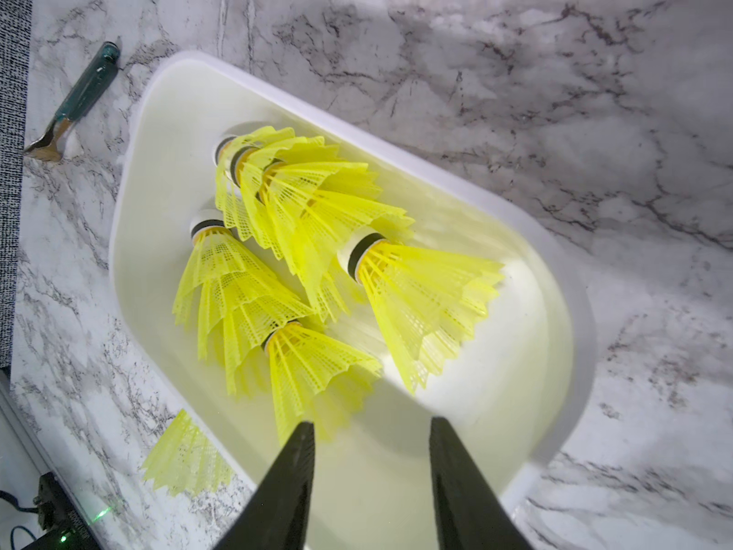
The Euclidean distance from the surface at (20, 35) to the surface at (8, 351) measures 462 mm.
The extra depth of the surface at (20, 35) over the surface at (141, 337) is 211 mm.
Of the surface at (446, 187) and the surface at (412, 338), the camera is farther from the surface at (412, 338).
The depth at the surface at (23, 458) is 479 mm.
Along the camera's viewing axis, the surface at (8, 351) is 531 mm out.
The surface at (363, 237) appears at a camera distance of 142 mm.
